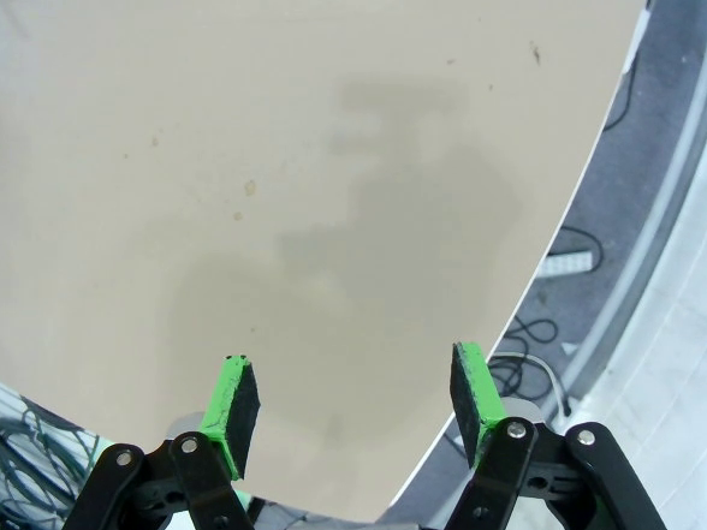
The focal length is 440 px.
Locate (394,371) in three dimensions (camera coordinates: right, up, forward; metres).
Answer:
(0.034, -0.086, 0.343)

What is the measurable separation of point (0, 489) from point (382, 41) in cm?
96.1

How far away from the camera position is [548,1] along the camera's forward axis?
0.253 m

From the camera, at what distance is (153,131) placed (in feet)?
0.905

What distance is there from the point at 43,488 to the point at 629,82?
1.767 m

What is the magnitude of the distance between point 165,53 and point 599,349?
1.498 m

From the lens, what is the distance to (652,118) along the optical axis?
1111 mm

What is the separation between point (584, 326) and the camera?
4.346 feet

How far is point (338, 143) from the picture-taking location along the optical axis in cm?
28.5

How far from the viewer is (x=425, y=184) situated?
29.5 cm

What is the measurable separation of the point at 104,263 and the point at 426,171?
0.255m

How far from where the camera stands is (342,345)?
1.094ft

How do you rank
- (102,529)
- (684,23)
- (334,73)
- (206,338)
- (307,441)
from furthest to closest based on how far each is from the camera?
(684,23) > (307,441) > (206,338) > (334,73) > (102,529)

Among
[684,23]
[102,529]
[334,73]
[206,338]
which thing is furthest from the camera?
[684,23]

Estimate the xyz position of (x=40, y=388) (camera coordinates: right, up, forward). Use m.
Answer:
(-0.312, -0.123, 0.343)

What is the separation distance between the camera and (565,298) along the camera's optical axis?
1290 mm

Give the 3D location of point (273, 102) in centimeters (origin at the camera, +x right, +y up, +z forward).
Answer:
(-5.3, 10.8, 27.4)

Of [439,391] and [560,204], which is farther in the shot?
[439,391]

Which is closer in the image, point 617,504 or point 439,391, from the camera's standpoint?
point 617,504

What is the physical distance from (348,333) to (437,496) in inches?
60.33

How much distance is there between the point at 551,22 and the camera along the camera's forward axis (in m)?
0.258

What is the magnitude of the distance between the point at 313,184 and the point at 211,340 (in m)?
0.147

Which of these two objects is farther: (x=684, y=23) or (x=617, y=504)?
(x=684, y=23)
